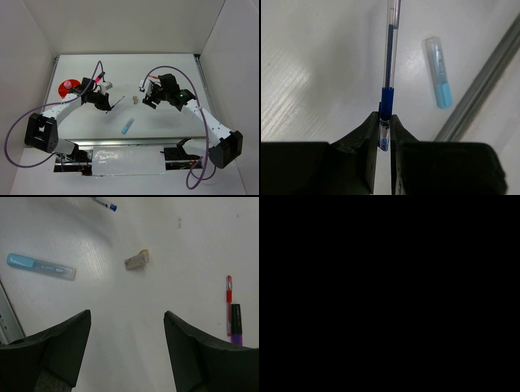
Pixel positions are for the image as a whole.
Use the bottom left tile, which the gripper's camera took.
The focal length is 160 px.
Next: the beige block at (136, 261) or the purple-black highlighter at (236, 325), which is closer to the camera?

beige block

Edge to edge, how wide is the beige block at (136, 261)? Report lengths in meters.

0.022

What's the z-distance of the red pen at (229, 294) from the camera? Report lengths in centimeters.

39.0

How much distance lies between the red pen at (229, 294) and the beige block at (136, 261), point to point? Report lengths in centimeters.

25.3

